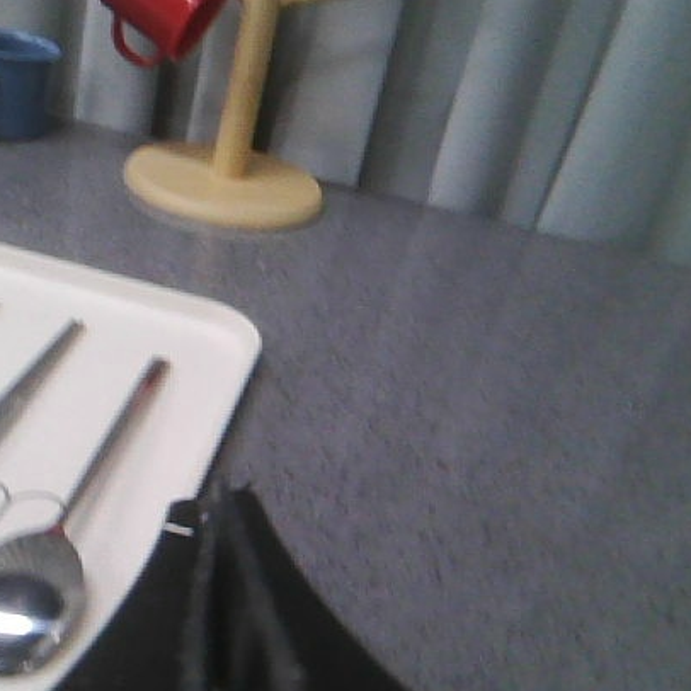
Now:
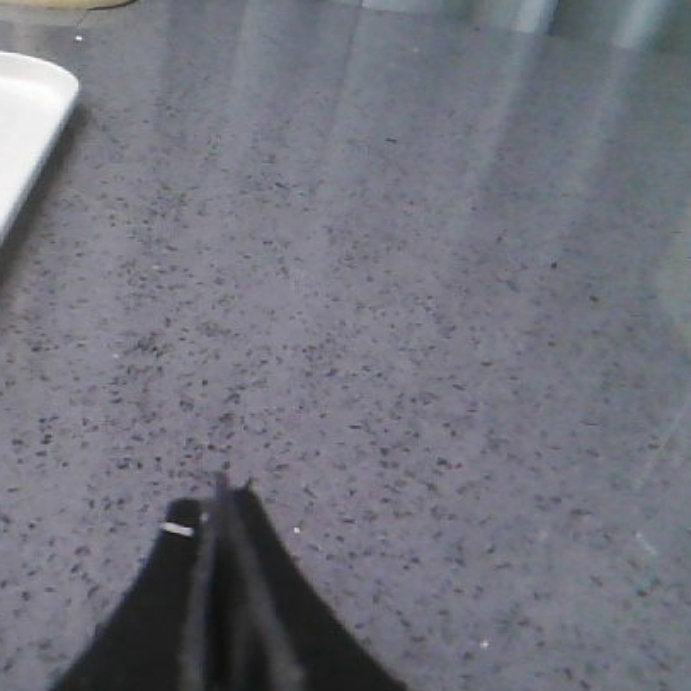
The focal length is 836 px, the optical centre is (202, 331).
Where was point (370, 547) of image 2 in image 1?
out of view
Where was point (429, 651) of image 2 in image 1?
out of view
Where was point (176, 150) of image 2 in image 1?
[342, 413]
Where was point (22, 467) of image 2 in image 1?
out of view
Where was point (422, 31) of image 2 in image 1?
[598, 265]
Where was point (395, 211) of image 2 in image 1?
[555, 512]
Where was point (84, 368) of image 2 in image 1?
hidden
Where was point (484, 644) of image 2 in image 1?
out of view
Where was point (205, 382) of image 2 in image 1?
out of view
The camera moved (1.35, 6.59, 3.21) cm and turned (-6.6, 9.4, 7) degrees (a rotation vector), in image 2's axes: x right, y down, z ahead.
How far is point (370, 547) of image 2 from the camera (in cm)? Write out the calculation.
In image 1: out of view, so can't triangulate
Estimated depth ~ 18.8 cm
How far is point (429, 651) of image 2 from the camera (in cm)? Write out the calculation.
In image 1: out of view, so can't triangulate
Estimated depth ~ 16.8 cm
